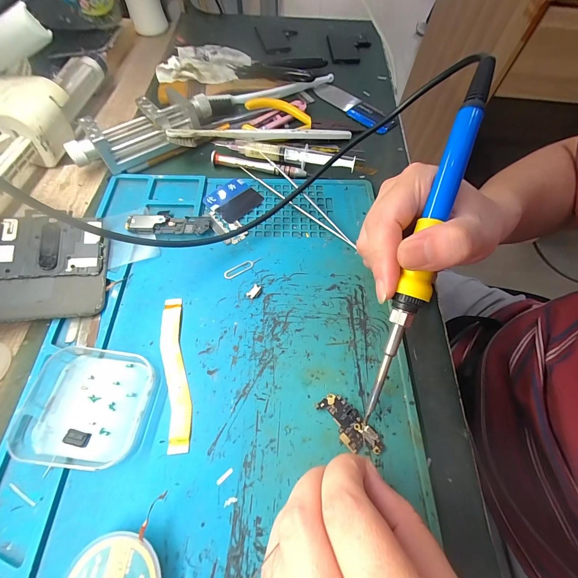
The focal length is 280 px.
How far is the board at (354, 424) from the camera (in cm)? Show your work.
Opposite edges: (326, 395), (379, 455)
True size parallel to the image plane ≈ 4.9 cm
Apparent size = √((379 − 326)² + (455 − 395)²) = 80 px
Distance = focal length × true size ÷ apparent size = 280 × 4.9 ÷ 80 = 17.1 cm
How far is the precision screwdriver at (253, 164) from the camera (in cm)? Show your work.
Opposite edges: (210, 157), (306, 176)
True size parallel to the image plane ≈ 9.6 cm
Apparent size = √((306 − 210)² + (176 − 157)²) = 98 px
Distance = focal length × true size ÷ apparent size = 280 × 9.6 ÷ 98 = 27.4 cm
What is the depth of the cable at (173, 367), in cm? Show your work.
Opposite edges: (169, 299), (181, 453)
True size parallel to the image plane ≈ 10.4 cm
Apparent size = √((181 − 169)² + (453 − 299)²) = 154 px
Distance = focal length × true size ÷ apparent size = 280 × 10.4 ÷ 154 = 18.9 cm
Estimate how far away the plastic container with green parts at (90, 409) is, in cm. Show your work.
Opposite edges: (17, 412), (148, 413)
True size parallel to the image plane ≈ 8.1 cm
Apparent size = √((148 − 17)² + (413 − 412)²) = 131 px
Distance = focal length × true size ÷ apparent size = 280 × 8.1 ÷ 131 = 17.3 cm
